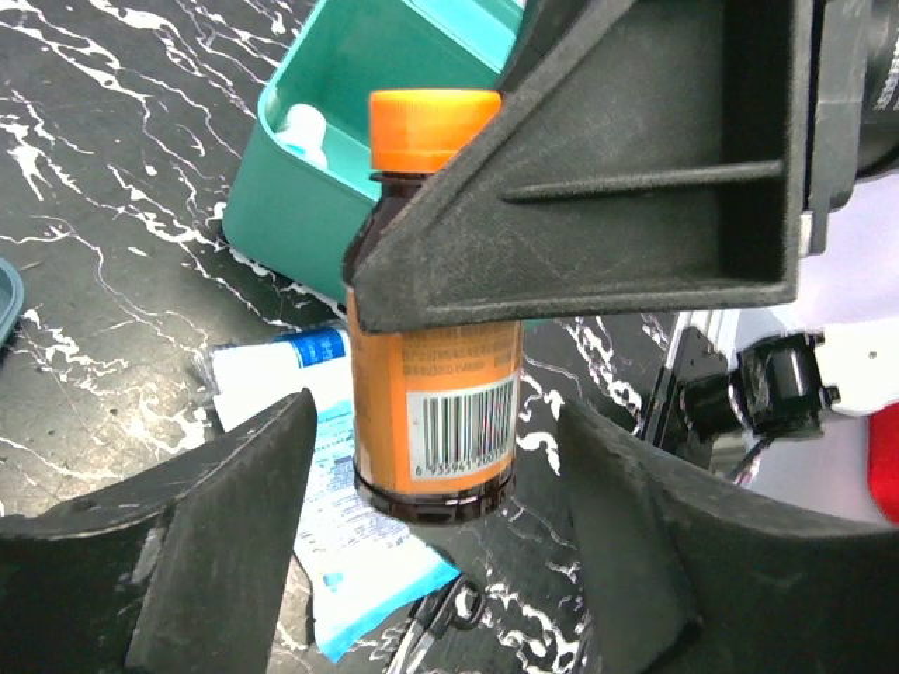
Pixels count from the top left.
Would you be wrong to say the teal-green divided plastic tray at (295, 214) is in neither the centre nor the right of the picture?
no

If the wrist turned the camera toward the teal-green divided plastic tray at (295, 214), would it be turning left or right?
left

